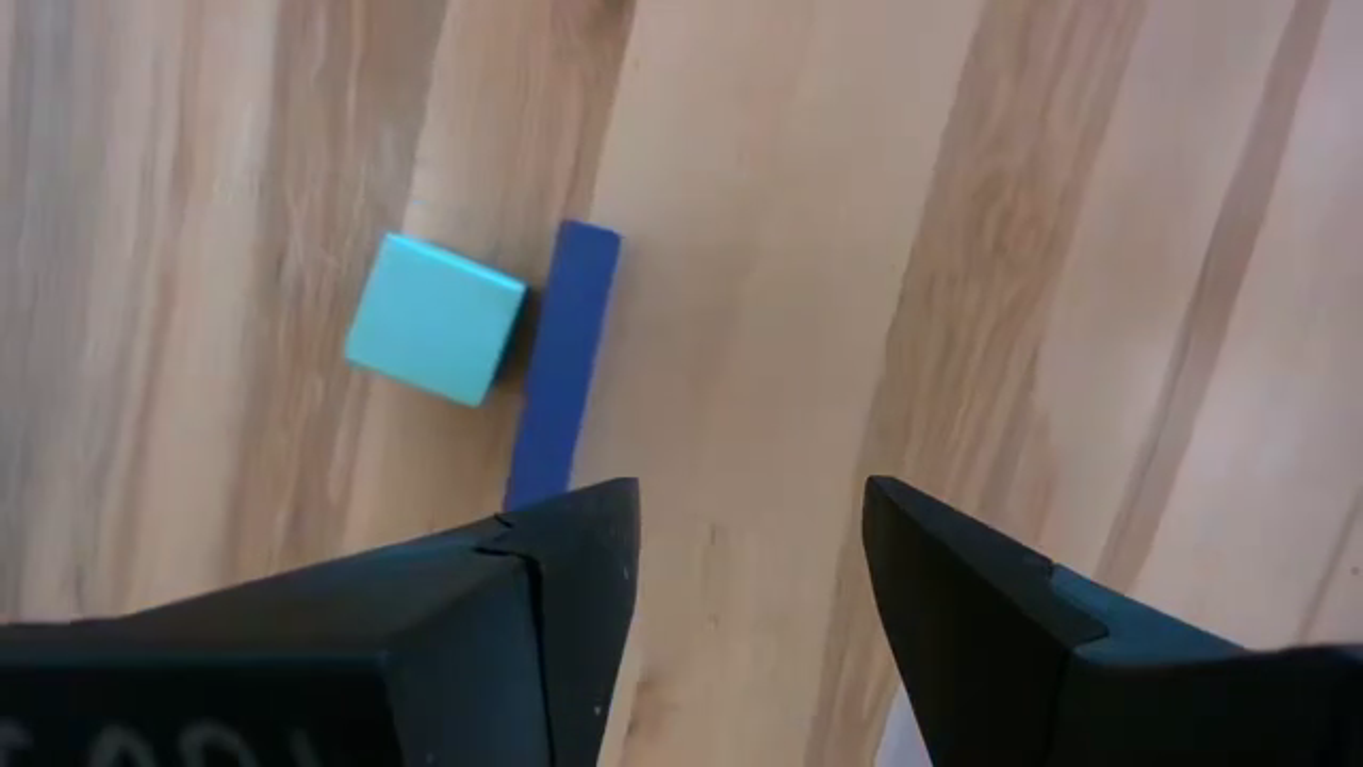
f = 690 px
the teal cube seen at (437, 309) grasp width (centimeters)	3.1
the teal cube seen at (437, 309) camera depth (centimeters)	15.0
